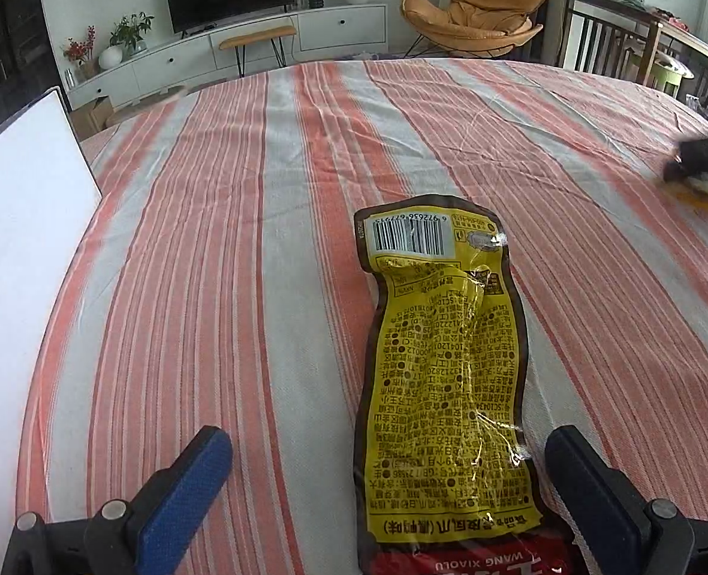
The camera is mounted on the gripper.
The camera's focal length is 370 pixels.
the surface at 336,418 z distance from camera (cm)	12
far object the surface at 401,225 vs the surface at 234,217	surface at 234,217
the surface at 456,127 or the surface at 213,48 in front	surface at 456,127
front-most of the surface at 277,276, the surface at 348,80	surface at 277,276
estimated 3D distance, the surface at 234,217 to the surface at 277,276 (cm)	6
